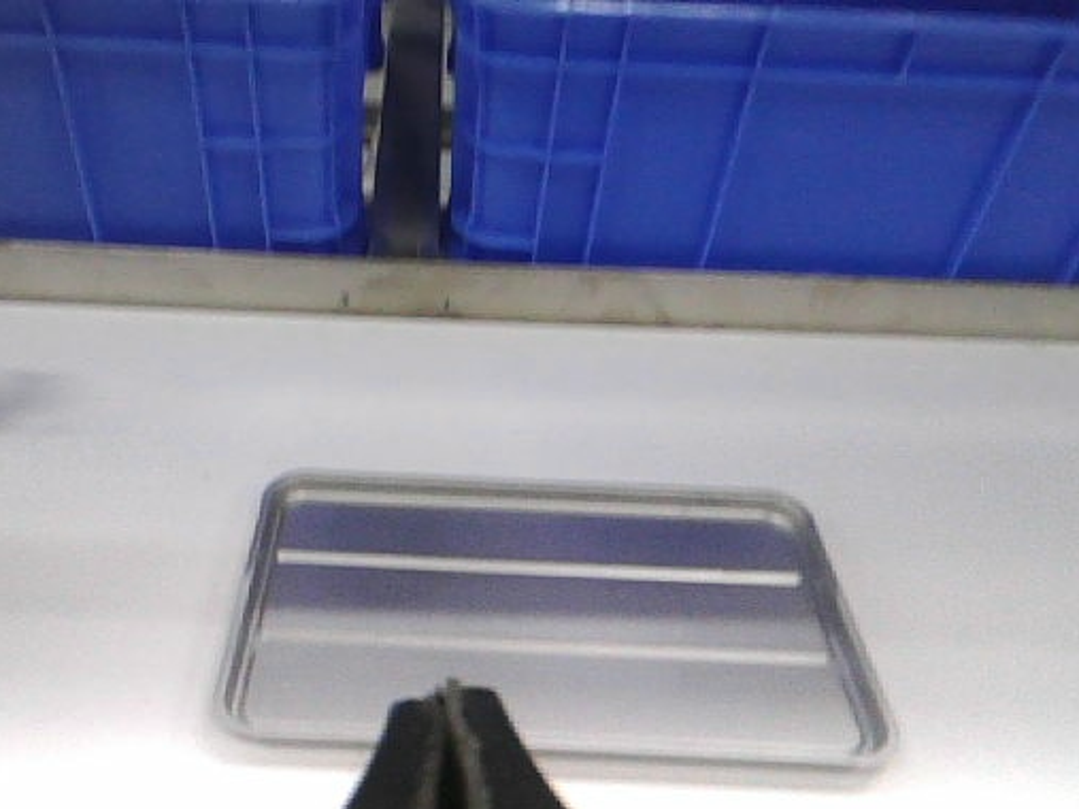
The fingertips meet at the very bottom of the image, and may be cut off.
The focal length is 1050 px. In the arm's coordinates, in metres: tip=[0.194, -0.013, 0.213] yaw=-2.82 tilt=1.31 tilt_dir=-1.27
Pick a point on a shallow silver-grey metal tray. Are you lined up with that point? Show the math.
Shallow silver-grey metal tray: pixel (639, 622)
Where the gripper would land if it went straight down: below the image
Gap right in the image ≈ 0.088 m
Gap up in the image ≈ 0.226 m
Image right, in the arm's axes = (cos(yaw), sin(yaw)) = (cos(-2.82), sin(-2.82)) = (-0.949, -0.316)
Image up, in the arm's axes = (-sin(yaw), cos(yaw)) = (0.316, -0.949)
Move = gap right * image right + gap up * image up = 0.088 * (-0.949, -0.316) + 0.226 * (0.316, -0.949) = (-0.012, -0.242) m
New position = tip + move = (0.194, -0.013) + (-0.012, -0.242) = (0.182, -0.255) m
Length of the move = sqrt((-0.012)^2 + (-0.242)^2) = 0.242 m
Lined up (within 0.02 m)? 0.242 >= 0.02, so no
